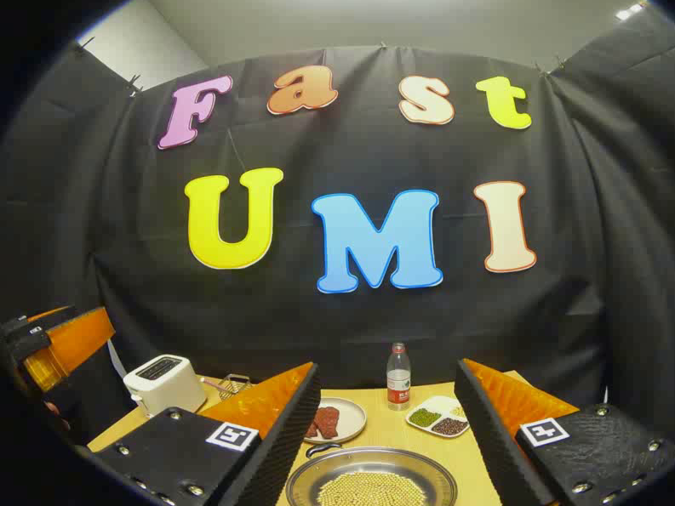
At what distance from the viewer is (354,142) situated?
2.382 feet

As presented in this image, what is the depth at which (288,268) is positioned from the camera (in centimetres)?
74.9

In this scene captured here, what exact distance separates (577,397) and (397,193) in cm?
99.8

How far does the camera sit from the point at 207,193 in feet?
2.479

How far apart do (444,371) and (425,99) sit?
95.6cm

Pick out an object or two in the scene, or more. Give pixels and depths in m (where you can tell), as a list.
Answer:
- white toaster (163, 382)
- water bottle (397, 376)
- wooden counter (391, 425): 0.522 m

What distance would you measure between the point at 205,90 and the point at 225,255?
0.719m

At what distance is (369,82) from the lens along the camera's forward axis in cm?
72.1

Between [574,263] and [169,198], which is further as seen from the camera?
[169,198]

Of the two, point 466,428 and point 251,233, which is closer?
point 466,428

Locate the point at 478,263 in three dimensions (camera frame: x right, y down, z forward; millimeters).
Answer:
(390, 33, 685)

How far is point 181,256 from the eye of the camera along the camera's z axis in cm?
75.5

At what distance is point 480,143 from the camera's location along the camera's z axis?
67.8cm

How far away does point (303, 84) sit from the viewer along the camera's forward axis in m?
0.745

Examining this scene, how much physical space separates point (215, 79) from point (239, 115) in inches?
10.82

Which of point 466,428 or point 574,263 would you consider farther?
point 574,263

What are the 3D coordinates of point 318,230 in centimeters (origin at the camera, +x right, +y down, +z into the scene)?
(-5.2, -7.1, 74.0)

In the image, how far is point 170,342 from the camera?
0.742 m
